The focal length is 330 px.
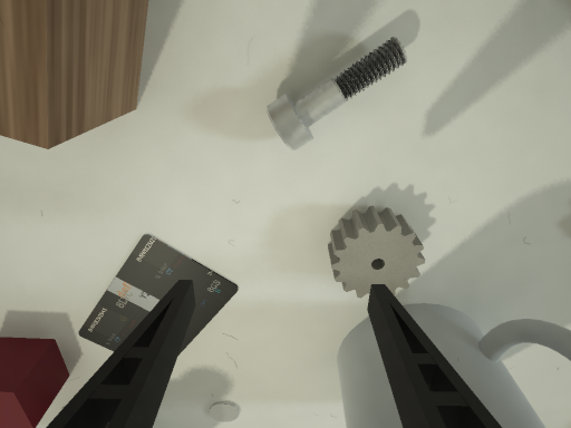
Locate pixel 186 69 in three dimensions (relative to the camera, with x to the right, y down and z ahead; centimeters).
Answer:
(-3.6, -5.3, 12.0)

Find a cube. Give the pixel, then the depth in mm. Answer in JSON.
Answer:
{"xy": [29, 379], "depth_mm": 170}

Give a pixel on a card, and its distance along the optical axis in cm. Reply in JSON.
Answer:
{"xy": [147, 288], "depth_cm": 16.9}

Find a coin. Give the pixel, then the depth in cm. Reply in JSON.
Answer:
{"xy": [224, 411], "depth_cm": 21.6}

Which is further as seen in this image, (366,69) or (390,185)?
(390,185)

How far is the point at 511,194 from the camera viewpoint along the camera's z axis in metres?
0.14

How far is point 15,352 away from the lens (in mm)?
179

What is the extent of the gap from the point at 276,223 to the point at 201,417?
0.16 meters

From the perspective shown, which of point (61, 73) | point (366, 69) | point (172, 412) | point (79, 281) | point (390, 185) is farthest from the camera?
point (172, 412)

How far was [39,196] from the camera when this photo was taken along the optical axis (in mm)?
146

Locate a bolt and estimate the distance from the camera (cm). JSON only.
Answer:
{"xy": [332, 94], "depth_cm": 11.0}

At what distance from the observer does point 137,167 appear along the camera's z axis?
0.455ft

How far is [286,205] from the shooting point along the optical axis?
14.6 centimetres

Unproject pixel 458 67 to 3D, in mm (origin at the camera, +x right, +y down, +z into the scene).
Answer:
(63, -53, 119)

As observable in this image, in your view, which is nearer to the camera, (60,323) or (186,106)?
(186,106)

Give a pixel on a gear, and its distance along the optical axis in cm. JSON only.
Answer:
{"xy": [373, 245], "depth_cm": 13.6}

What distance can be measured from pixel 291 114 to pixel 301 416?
0.668 ft

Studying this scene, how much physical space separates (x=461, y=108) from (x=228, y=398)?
21.1 cm

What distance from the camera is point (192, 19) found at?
4.45 inches

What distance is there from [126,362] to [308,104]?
9.2cm

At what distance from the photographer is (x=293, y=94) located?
12.4cm

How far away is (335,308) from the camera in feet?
0.57
